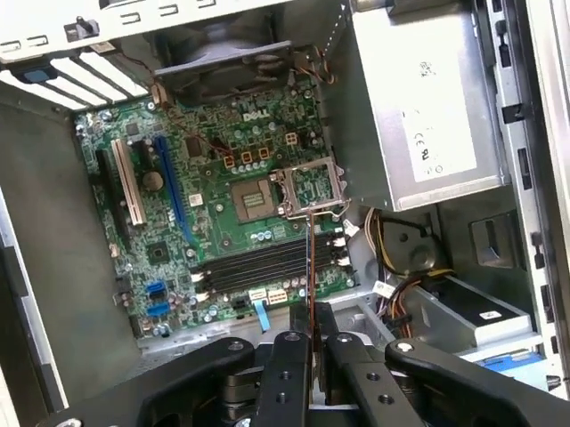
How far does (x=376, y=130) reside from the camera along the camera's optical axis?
22.6 centimetres

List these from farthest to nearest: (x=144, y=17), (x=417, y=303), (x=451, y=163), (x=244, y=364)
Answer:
1. (x=417, y=303)
2. (x=451, y=163)
3. (x=144, y=17)
4. (x=244, y=364)

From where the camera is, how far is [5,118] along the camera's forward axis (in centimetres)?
26.2

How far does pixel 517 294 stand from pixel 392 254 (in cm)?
14.5

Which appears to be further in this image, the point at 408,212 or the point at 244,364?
the point at 408,212

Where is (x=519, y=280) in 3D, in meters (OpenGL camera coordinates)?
(0.166, -0.045, -0.247)

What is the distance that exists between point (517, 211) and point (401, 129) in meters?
0.10

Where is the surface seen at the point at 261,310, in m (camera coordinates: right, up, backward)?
(-0.025, -0.094, -0.358)

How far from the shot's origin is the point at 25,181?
0.27 meters

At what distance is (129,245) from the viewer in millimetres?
361

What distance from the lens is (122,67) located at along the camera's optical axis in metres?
0.27

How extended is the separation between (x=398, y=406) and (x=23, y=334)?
0.23 metres

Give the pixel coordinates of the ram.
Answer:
(310, 259)

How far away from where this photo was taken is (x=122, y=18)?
0.650ft

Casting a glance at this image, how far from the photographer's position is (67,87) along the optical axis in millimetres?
289

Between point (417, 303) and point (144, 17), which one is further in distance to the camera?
point (417, 303)

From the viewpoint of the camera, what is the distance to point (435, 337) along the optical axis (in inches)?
12.34

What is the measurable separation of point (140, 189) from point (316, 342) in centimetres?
28.7
